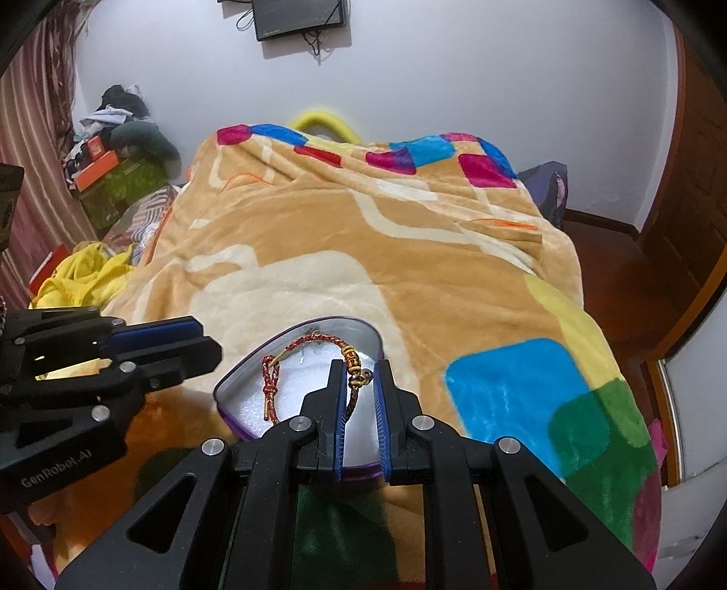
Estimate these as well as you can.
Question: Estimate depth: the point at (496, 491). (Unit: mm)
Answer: 55 millimetres

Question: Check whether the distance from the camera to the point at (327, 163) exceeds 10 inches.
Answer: Yes

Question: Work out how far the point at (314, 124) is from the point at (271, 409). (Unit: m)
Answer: 1.352 metres

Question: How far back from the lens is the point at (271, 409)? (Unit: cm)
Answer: 13.2 centimetres

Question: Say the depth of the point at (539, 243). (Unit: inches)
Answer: 13.2 inches

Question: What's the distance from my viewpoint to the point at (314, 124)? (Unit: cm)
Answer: 113.9 centimetres

